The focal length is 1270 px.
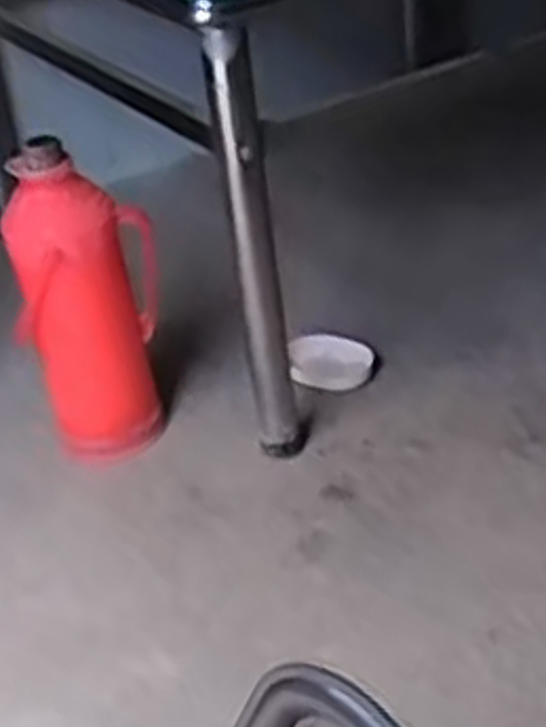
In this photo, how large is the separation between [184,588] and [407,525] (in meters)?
0.257

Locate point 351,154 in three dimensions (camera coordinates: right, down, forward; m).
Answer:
(0.121, -0.321, 1.973)

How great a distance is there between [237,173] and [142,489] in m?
0.396

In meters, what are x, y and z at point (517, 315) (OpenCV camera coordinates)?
(0.352, -0.069, 1.817)

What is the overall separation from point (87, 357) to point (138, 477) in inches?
6.11

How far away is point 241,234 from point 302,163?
1.642 ft

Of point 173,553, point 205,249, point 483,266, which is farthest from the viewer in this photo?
point 205,249

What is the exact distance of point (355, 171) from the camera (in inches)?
75.01

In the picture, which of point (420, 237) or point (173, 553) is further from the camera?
point (420, 237)

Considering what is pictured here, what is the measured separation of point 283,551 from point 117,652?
218 millimetres

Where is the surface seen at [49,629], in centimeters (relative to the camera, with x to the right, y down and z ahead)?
(-23.2, 27.6, 131.1)

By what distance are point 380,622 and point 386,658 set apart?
0.066 metres

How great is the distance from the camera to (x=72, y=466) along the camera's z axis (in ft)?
5.096

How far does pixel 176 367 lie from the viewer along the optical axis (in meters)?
1.680

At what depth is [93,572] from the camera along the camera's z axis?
4.549ft

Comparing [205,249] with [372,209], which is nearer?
[372,209]

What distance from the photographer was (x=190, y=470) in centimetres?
153.3

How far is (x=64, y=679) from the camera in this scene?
4.080ft

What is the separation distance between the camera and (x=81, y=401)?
5.054ft

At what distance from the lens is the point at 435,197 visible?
207.3 centimetres

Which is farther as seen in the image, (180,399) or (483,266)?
(483,266)

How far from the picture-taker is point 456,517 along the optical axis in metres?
1.396

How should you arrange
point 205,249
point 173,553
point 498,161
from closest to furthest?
point 173,553 < point 498,161 < point 205,249
